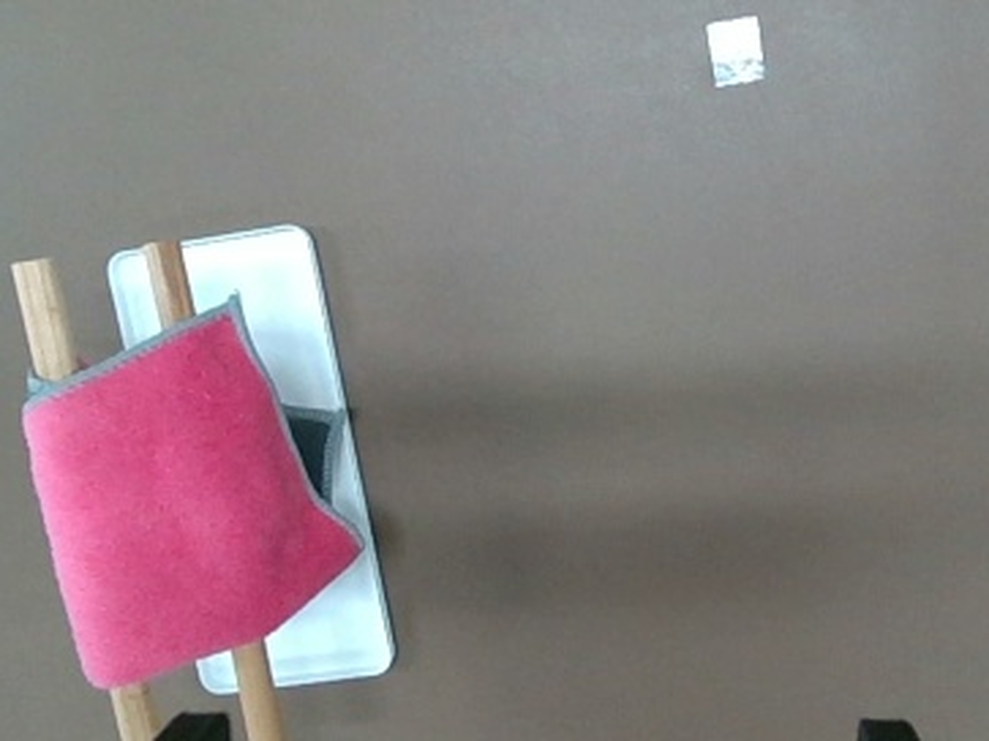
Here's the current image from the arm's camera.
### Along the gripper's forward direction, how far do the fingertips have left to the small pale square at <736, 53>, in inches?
About 14.3 inches

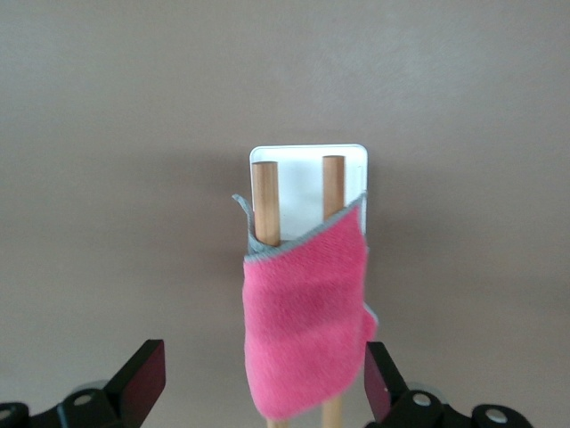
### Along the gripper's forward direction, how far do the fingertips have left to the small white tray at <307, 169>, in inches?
About 6.4 inches

